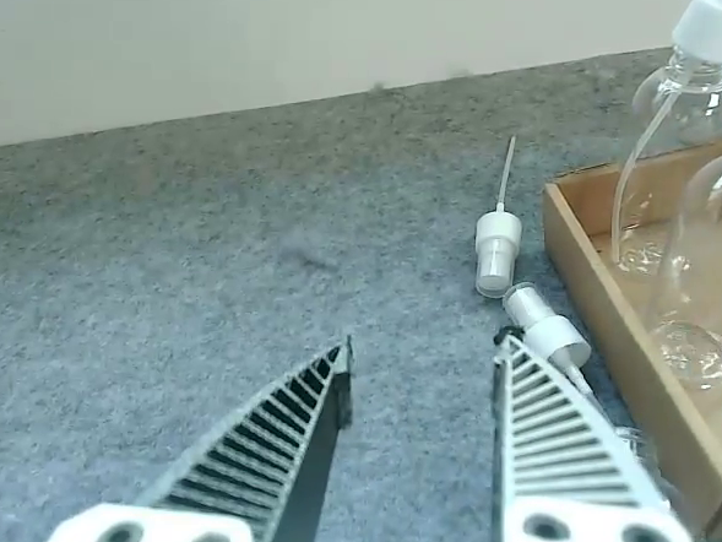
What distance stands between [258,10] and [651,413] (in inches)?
13.98

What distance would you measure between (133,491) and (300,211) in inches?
7.04

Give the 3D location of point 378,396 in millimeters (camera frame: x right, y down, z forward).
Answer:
(7, 55, 239)

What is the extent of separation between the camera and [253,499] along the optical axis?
3.31 inches

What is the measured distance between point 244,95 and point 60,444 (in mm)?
289

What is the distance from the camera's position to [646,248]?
26.7 centimetres

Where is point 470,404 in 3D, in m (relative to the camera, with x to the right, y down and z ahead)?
(0.045, 0.055, 0.229)

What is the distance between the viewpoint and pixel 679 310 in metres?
0.241

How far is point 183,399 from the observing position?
258mm

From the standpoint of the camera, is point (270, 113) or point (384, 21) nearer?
point (384, 21)

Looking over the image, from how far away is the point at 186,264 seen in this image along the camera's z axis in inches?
12.79

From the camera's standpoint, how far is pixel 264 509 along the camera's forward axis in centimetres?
8.2

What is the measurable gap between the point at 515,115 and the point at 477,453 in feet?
0.797

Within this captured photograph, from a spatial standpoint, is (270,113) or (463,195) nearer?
(463,195)

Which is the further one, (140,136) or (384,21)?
(140,136)

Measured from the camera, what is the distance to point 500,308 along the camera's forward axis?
0.857ft

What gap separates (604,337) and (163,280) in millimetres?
233

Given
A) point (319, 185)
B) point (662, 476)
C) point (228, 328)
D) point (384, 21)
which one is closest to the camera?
point (662, 476)

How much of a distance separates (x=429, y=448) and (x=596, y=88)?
28.4cm

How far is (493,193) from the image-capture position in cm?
32.1

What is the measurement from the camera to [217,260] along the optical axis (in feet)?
1.058

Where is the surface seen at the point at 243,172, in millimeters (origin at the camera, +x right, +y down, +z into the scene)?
(-81, -68, 383)

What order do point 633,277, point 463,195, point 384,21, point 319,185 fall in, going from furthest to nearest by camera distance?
point 384,21, point 319,185, point 463,195, point 633,277
